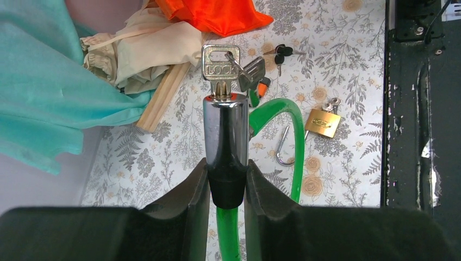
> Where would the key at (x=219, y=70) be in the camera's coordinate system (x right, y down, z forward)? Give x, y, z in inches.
[-0.2, -1.1, 4.2]
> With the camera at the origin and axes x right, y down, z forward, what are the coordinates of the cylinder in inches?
[-0.1, -0.4, 4.1]
